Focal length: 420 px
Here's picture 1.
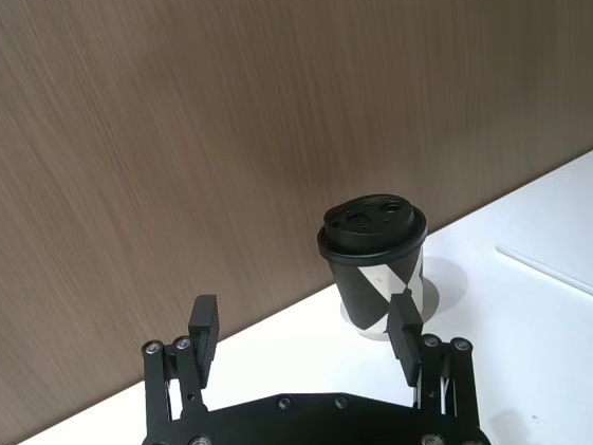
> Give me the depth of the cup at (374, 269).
313 mm
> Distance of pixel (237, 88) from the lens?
351 mm
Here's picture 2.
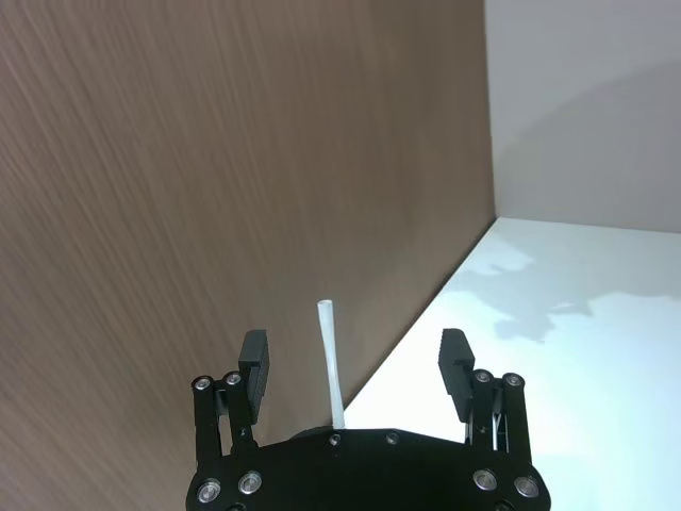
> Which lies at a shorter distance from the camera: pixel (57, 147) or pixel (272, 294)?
Pixel (57, 147)
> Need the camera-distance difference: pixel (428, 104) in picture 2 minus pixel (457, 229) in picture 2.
-124 mm
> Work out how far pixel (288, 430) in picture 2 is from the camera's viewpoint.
399 mm
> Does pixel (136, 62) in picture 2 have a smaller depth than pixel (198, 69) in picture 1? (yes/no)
Yes
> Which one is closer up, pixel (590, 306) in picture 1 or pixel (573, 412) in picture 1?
Pixel (573, 412) in picture 1
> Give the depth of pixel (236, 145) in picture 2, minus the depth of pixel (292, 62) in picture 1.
-64 mm
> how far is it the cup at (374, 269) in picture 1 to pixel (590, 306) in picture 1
186 mm
